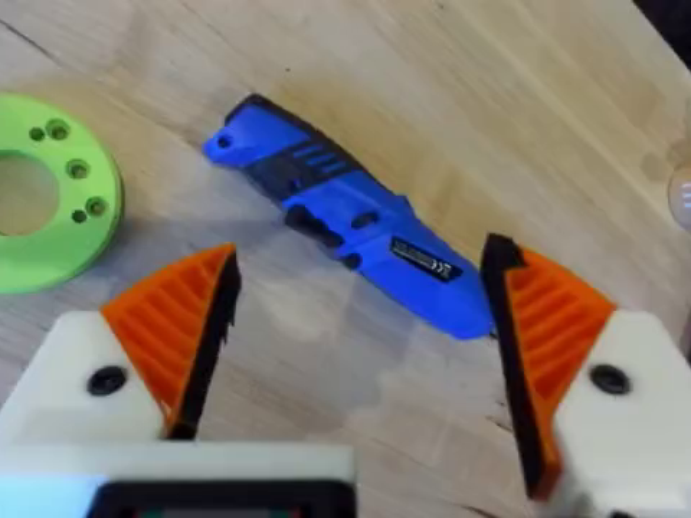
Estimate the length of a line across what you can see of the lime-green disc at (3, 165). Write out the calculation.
True span ≈ 8.9 cm
Opposite edges: (3, 95), (3, 292)
Span in the image = 292 - 95 = 197 px
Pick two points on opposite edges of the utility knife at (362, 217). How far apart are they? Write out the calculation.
True span ≈ 4.8 cm
Opposite edges: (333, 256), (385, 189)
Span in the image = √((385 - 333)² + (256 - 189)²) = 85 px
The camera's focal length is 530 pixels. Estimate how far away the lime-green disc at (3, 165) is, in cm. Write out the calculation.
Distance from the camera = focal length × true span / span in the image = 530 × 8.9 / 197 = 23.9 cm
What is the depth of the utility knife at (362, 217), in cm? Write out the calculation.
Distance from the camera = focal length × true span / span in the image = 530 × 4.8 / 85 = 29.9 cm
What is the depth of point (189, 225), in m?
0.286
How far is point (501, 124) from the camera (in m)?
0.387
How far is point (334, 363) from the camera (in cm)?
32.0
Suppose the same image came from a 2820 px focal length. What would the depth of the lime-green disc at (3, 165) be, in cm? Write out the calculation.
Distance from the camera = focal length × true span / span in the image = 2820 × 8.9 / 197 = 127.4 cm
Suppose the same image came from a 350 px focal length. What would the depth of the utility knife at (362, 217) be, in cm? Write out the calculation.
Distance from the camera = focal length × true span / span in the image = 350 × 4.8 / 85 = 19.8 cm
